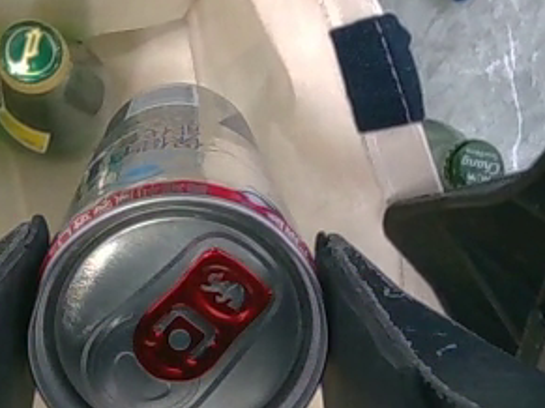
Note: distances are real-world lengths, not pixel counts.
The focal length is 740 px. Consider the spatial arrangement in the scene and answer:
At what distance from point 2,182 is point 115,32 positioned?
130mm

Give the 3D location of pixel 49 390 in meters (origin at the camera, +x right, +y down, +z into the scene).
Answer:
(-0.038, 0.032, 0.124)

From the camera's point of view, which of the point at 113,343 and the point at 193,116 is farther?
the point at 193,116

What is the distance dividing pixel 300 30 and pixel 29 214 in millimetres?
251

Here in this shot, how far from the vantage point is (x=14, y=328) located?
0.379ft

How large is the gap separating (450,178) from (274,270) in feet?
0.758

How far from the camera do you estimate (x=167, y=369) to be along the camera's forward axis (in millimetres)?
125

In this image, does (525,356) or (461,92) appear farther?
(461,92)

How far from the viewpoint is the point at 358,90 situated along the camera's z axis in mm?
247

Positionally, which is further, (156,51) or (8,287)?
(156,51)

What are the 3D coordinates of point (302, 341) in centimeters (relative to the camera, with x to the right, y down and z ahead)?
(0.5, 2.4, 12.9)

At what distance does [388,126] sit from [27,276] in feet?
0.494

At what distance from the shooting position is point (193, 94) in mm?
186

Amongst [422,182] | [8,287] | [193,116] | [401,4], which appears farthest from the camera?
[401,4]

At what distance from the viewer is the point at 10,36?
10.78 inches

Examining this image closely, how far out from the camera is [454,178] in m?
0.338

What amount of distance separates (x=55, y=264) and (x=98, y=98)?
0.883 feet

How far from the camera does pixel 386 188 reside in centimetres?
25.7

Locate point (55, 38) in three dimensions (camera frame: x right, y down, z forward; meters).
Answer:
(-0.085, -0.065, 0.278)

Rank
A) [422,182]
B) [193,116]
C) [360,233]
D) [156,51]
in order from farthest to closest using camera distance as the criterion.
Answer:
[156,51], [360,233], [422,182], [193,116]

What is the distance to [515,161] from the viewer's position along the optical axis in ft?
1.740

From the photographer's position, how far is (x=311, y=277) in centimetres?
12.5

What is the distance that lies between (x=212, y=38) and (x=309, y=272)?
0.972 feet
